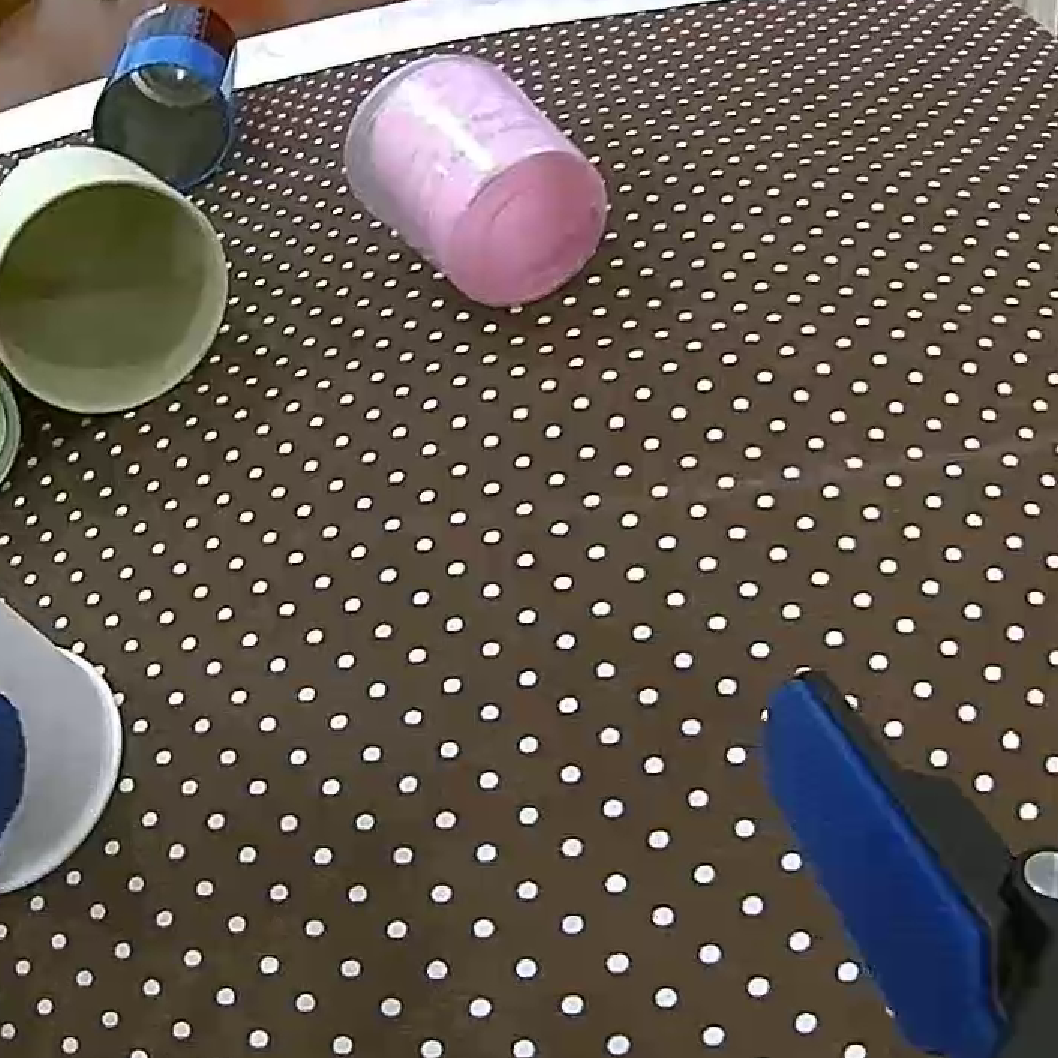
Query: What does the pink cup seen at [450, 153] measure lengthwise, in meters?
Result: 0.089 meters
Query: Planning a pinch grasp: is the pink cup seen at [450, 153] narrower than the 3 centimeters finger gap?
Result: no
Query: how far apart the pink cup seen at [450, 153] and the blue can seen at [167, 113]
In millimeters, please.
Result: 179 millimeters
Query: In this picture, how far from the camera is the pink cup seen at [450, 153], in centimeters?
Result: 26.8 centimeters
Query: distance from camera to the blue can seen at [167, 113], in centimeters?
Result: 38.9 centimeters
